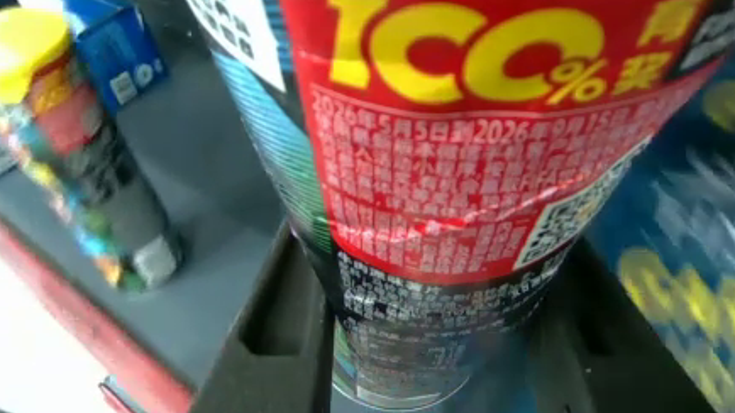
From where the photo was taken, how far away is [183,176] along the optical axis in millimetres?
528

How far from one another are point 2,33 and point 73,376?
4.525 ft

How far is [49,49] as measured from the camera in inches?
11.89

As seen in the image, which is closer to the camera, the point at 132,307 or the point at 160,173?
the point at 132,307

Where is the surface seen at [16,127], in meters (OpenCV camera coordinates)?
(-0.197, -0.044, 0.314)

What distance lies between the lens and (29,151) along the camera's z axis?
1.081 feet

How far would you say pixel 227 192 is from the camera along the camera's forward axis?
1.662 feet

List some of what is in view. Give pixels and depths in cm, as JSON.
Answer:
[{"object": "standing can", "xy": [83, 154], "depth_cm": 34.3}]

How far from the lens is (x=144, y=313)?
43.1cm

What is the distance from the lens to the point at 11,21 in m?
0.328

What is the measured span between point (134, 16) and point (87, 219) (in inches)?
12.04

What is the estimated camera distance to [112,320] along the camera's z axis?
433 millimetres

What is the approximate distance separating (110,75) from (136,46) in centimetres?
4.2

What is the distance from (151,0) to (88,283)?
0.408 metres

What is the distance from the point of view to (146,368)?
404 mm

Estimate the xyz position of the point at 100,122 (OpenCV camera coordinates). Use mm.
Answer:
(-164, -52, 345)
